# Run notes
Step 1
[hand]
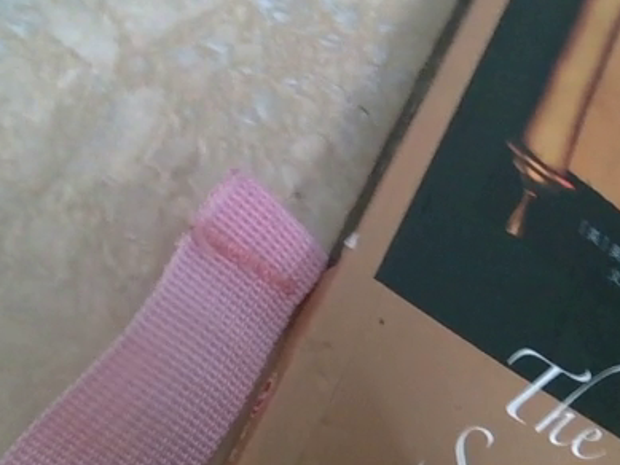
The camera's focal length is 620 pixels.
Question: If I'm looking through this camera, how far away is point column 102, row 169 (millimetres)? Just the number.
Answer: 103

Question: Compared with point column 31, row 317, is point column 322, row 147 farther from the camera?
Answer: yes

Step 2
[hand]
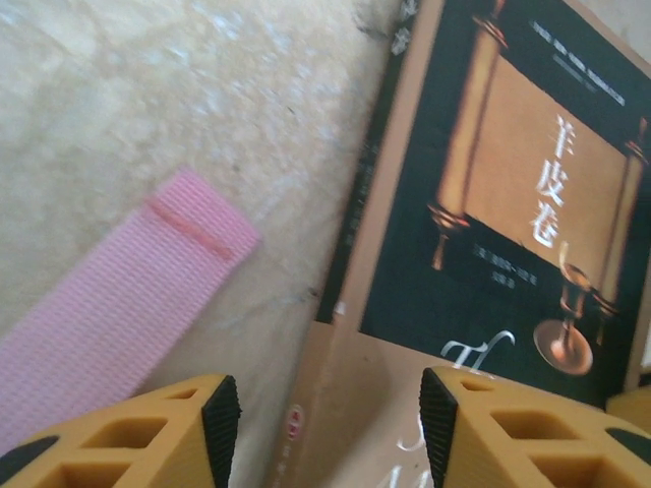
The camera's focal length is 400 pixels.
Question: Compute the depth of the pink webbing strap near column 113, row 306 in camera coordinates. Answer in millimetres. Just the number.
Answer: 85

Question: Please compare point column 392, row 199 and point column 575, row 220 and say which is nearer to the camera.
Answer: point column 392, row 199

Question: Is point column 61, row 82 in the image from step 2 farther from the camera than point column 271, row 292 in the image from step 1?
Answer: no

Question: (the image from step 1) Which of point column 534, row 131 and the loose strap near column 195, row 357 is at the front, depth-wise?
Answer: loose strap near column 195, row 357

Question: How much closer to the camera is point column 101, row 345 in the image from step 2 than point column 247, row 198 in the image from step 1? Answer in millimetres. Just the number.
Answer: 29

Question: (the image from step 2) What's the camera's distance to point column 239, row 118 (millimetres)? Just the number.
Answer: 103

